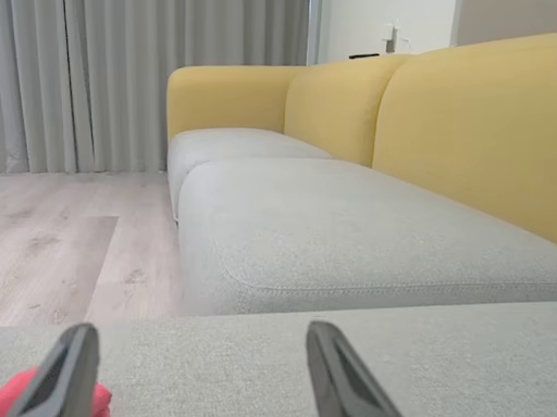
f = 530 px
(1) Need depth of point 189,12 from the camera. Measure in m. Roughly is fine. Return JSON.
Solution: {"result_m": 3.6}
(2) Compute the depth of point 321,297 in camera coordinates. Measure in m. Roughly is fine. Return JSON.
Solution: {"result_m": 0.7}
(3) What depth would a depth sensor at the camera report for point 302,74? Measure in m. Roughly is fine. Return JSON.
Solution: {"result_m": 2.7}
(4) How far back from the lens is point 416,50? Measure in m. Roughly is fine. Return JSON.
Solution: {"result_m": 2.2}
